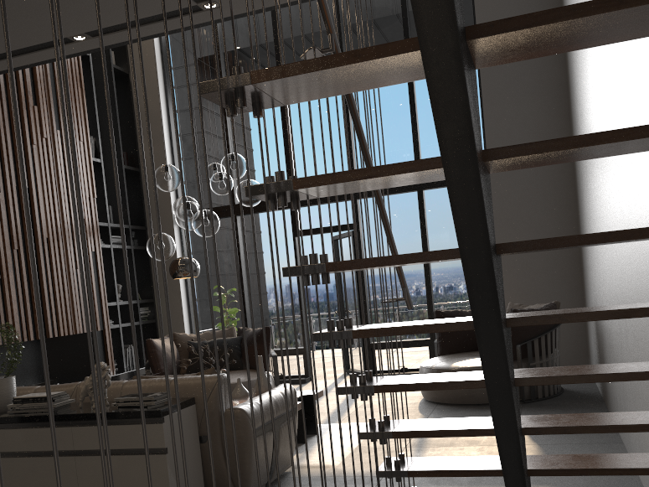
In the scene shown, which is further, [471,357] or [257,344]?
[257,344]

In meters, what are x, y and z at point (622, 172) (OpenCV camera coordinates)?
(1.57, -0.36, 4.03)

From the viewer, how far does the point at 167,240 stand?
5997 millimetres

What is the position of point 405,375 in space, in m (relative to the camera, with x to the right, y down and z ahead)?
(0.31, 0.51, 2.81)

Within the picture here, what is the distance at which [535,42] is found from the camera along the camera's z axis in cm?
169

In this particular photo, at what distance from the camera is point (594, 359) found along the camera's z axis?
294 inches

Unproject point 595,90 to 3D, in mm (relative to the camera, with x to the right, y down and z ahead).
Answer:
(1852, -1026, 5291)

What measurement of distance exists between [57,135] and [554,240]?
7462 millimetres

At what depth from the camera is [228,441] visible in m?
4.09

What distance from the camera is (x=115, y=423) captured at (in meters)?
3.84

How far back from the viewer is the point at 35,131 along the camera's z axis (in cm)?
802

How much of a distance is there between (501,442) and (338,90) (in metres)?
1.34

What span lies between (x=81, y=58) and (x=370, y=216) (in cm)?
423

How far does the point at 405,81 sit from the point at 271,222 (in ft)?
27.3

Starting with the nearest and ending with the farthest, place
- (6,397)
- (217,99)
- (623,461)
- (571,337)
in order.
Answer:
1. (217,99)
2. (623,461)
3. (6,397)
4. (571,337)

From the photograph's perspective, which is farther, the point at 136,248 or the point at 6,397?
the point at 136,248

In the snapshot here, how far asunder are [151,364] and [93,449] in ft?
13.0

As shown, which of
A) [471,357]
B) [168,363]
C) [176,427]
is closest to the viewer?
[176,427]

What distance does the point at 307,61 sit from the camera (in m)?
1.72

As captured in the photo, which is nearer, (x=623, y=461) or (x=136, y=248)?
(x=623, y=461)

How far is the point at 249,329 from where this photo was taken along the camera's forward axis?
27.8 feet

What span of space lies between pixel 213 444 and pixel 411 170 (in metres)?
2.73

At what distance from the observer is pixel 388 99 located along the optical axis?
32.0ft
